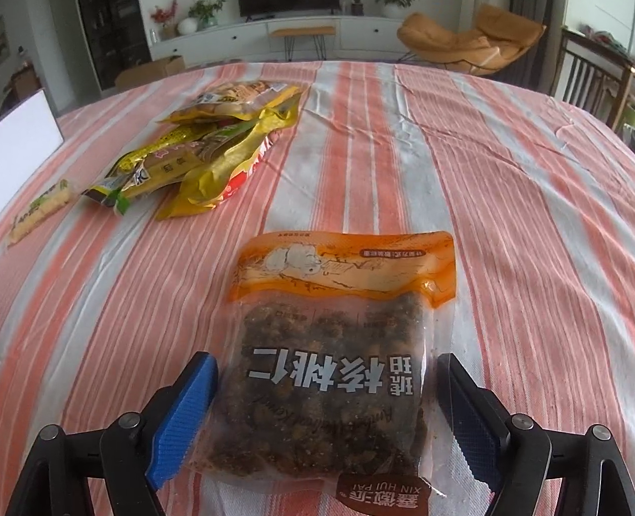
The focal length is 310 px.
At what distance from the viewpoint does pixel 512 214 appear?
181 millimetres

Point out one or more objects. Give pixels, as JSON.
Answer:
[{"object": "pale pack", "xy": [40, 215]}]

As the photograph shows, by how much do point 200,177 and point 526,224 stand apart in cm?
21.3

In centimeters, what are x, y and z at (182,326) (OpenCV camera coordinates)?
(-6.5, 3.2, 13.8)

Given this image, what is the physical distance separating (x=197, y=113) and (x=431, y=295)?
0.230m

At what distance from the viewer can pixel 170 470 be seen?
0.062 m

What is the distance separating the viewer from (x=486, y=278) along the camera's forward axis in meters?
0.147

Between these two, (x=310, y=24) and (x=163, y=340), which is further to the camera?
(x=310, y=24)

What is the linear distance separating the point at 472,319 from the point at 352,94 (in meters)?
0.283

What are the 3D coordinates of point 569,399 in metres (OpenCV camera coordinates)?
(0.118, 0.064, 0.098)

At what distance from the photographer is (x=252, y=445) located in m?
0.085

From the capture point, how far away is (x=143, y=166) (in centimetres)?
18.1

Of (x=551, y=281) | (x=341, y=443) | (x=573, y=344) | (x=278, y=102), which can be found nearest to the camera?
(x=341, y=443)

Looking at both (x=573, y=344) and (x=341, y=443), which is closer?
(x=341, y=443)

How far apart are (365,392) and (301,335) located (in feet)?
0.105

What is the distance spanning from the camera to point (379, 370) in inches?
3.76

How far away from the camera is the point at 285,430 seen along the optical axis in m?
0.087

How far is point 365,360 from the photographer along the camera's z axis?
0.099 meters
